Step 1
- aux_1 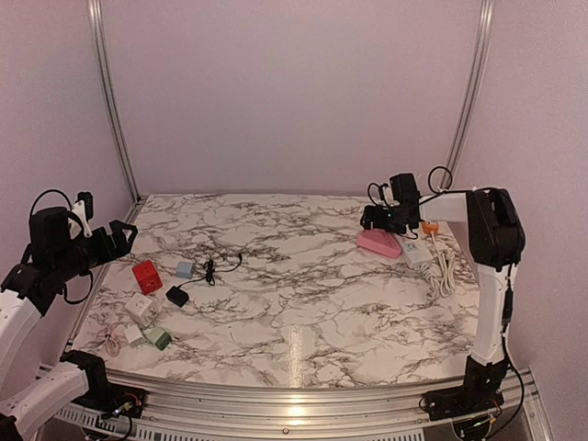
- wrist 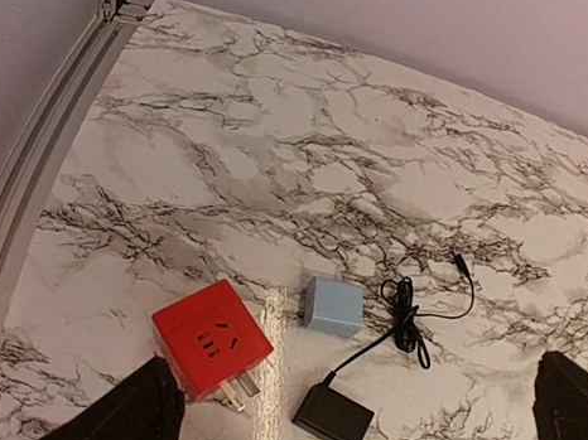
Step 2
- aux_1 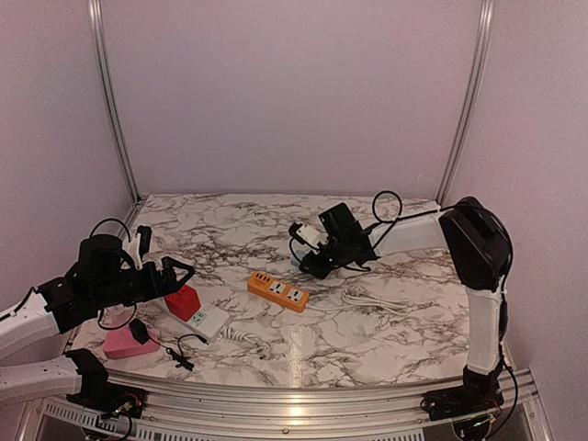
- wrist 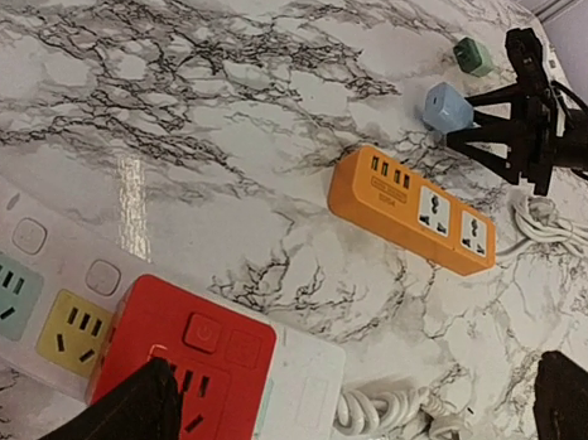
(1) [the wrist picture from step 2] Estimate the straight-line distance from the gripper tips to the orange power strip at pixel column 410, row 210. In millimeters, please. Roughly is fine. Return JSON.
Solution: {"value_mm": 229}
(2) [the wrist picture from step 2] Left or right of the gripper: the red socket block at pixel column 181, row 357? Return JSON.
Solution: {"value": "left"}
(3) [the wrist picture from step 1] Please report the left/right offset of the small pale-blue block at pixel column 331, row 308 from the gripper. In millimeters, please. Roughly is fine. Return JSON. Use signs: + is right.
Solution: {"right_mm": -18}
